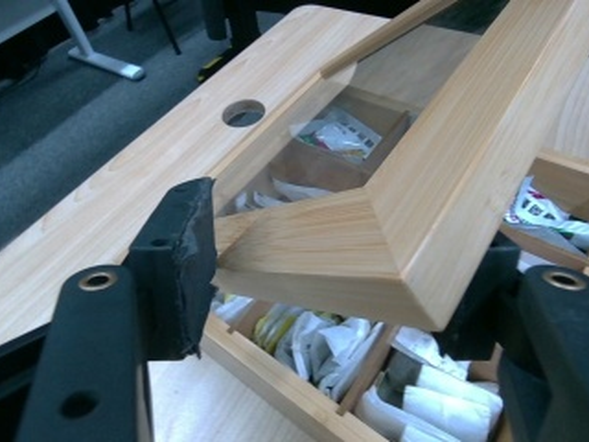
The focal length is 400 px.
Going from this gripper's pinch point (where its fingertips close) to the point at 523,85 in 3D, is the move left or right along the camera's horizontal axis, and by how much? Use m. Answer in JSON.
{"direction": "right", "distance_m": 0.042}

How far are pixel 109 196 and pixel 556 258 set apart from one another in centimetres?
37.4

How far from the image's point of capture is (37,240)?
0.367 meters

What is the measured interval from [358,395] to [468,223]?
146 mm

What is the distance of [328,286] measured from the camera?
8.2 cm

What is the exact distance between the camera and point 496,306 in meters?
0.081

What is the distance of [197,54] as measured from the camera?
1.808 metres

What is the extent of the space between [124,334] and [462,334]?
0.065 metres

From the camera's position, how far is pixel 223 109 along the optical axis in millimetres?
460

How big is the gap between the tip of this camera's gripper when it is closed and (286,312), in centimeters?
13.9

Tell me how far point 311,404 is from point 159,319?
0.132 m

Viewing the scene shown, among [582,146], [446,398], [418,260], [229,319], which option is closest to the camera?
[418,260]

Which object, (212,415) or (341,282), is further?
(212,415)

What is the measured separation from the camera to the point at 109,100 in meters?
1.664

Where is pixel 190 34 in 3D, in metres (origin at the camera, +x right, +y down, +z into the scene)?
(-0.510, -0.914, 1.928)

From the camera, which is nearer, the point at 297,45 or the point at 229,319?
the point at 229,319

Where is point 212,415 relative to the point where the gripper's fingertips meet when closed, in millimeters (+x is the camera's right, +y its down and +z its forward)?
(-59, 125, 147)

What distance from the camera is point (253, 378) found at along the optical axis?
0.763ft

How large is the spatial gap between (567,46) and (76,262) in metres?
0.368

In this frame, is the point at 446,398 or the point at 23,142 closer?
the point at 446,398

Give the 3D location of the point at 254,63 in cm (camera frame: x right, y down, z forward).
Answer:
(-5.1, -20.2, 51.1)

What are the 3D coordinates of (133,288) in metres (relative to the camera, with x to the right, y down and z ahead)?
(-0.029, 0.012, 0.071)

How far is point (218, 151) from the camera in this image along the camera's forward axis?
16.40 inches

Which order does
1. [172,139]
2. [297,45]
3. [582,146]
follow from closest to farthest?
[582,146], [172,139], [297,45]

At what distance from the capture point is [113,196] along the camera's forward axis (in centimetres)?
39.3

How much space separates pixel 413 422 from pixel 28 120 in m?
1.951

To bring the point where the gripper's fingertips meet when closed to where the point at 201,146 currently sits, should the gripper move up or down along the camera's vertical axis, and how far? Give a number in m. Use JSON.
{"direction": "up", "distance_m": 0.082}
